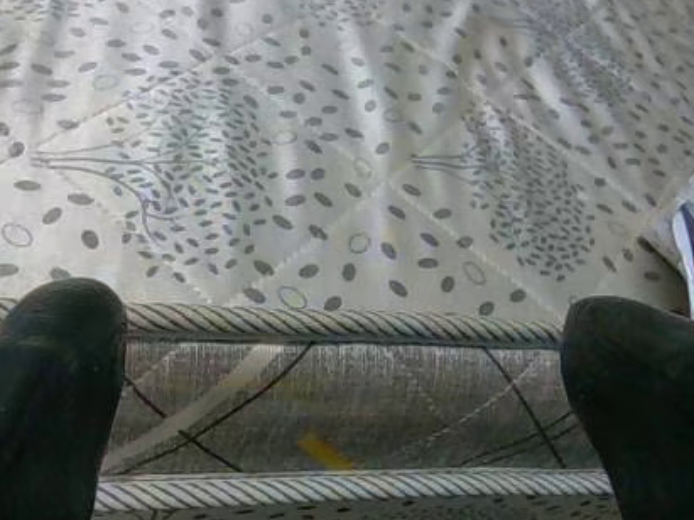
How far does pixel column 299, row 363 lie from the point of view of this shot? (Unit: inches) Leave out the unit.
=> 9.4
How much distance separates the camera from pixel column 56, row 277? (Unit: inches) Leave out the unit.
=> 8.7
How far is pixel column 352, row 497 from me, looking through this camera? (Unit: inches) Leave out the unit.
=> 10.7
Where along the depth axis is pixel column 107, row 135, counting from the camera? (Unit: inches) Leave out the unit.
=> 10.5
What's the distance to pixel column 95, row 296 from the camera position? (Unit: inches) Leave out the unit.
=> 3.6
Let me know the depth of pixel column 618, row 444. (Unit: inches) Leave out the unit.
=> 3.5
